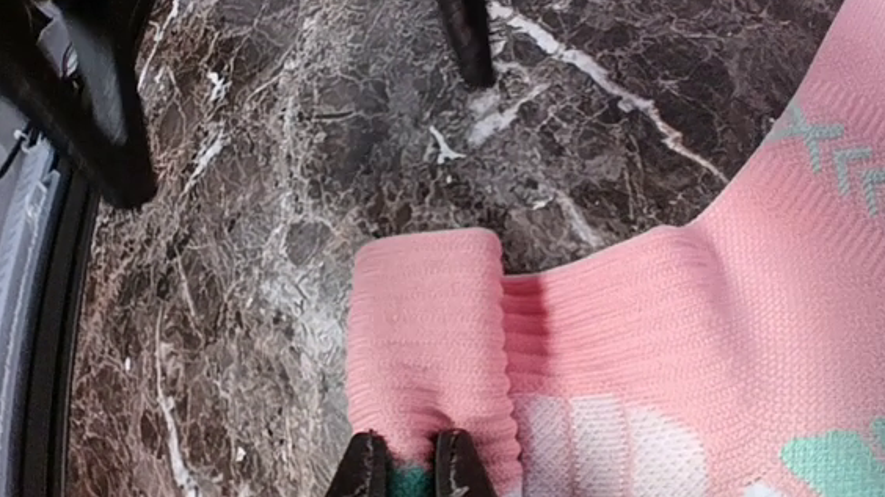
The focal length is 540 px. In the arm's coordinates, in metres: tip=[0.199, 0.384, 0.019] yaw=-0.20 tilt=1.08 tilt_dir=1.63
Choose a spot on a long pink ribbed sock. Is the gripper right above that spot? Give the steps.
Long pink ribbed sock: at (703, 388)
Where the gripper would land: (411, 457)
Error right in the image ~ 0.055 m
Error up in the image ~ 0.006 m
Image right, in the arm's axes = (cos(yaw), sin(yaw)) = (cos(-0.20), sin(-0.20)) = (0.980, -0.199)
Image up, in the arm's axes = (-sin(yaw), cos(yaw)) = (0.199, 0.980)
Move = error right * image right + error up * image up = 0.055 * (0.980, -0.199) + 0.006 * (0.199, 0.980) = (0.055, -0.005) m
Goal = tip + move = (0.199, 0.384) + (0.055, -0.005) = (0.254, 0.379) m
Length of the move = sqrt(0.055**2 + (-0.005)**2) = 0.055 m
Lined up (within 0.02 m)? 0.055 >= 0.02, so no
